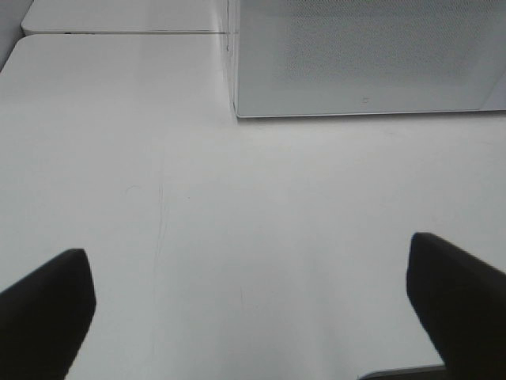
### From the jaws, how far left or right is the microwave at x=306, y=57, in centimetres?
Right: 7.0 cm

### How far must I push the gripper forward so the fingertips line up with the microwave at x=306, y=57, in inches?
14.8 in

